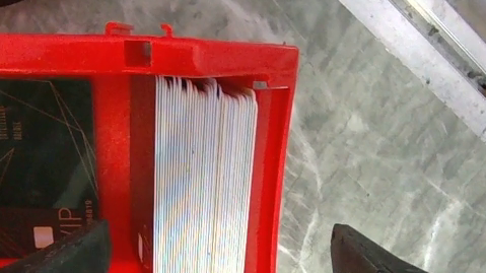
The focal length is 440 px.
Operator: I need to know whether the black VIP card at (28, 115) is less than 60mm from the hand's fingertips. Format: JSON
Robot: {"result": false}
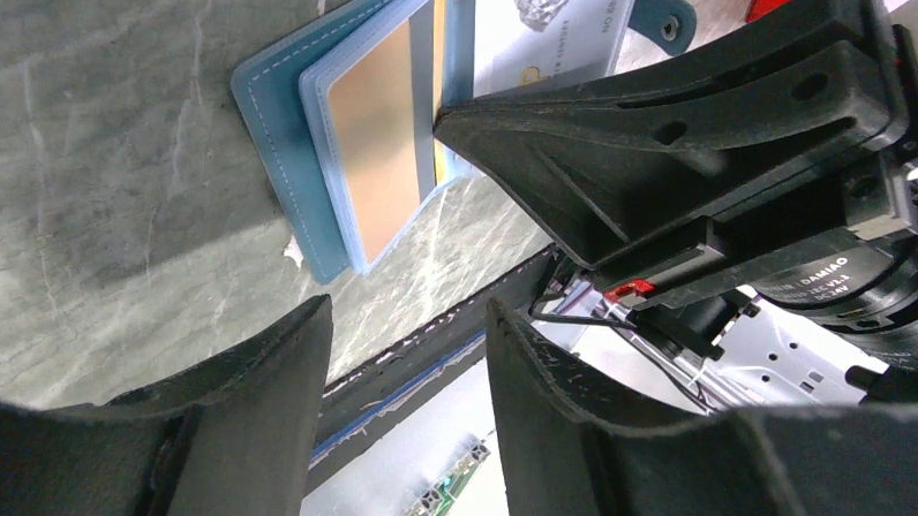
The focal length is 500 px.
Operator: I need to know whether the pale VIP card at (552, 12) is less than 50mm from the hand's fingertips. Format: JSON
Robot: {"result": false}
